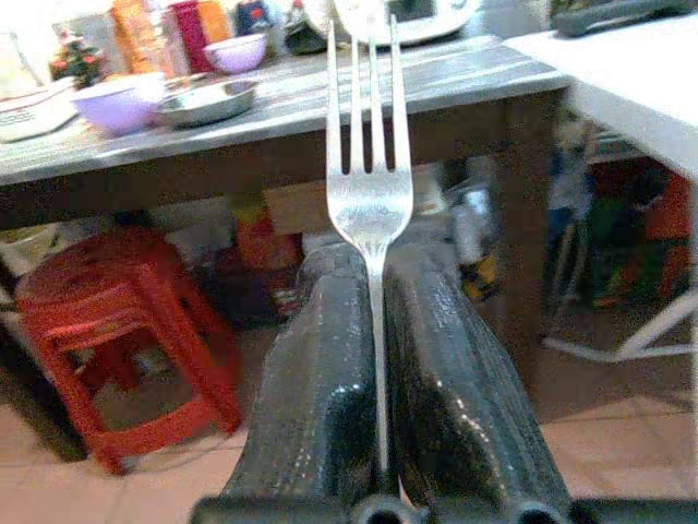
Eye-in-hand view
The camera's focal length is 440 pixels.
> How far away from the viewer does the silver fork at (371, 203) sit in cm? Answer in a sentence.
The distance between the lens and the silver fork at (371, 203) is 10.9cm.
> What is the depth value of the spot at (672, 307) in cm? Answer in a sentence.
The spot at (672, 307) lies at roughly 67.3cm from the camera.
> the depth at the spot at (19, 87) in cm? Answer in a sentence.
In camera coordinates, the spot at (19, 87) has a depth of 117.3cm.
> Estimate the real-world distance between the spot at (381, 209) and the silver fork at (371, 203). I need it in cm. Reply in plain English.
Straight-line distance, the spot at (381, 209) to the silver fork at (371, 203): 0.3cm.
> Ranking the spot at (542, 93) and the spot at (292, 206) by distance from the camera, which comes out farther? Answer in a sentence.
Ranking the spot at (542, 93) and the spot at (292, 206) by depth, the farther comes out as the spot at (292, 206).
